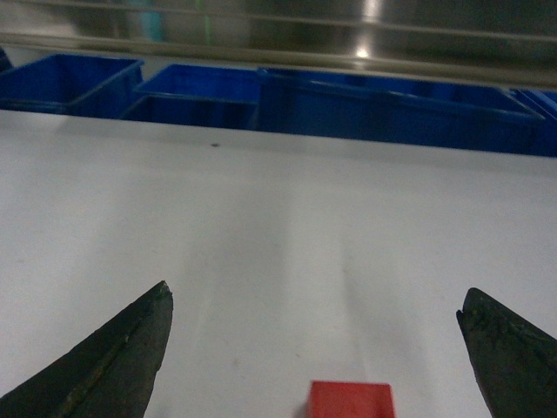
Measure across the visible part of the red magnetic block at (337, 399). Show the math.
Real span ≈ 3.3 cm
Opposite edges: (308, 399), (392, 399)
Span in pixels = 392 - 308 = 84 px
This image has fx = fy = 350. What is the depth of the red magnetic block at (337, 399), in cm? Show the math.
Distance from the camera = focal length · real span / span in pixels = 350 · 3.3 / 84 = 13.8 cm
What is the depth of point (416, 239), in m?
0.263
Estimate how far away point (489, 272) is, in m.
0.246
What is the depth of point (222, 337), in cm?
20.0
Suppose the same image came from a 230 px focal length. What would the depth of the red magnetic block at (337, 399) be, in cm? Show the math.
Distance from the camera = focal length · real span / span in pixels = 230 · 3.3 / 84 = 9.0 cm
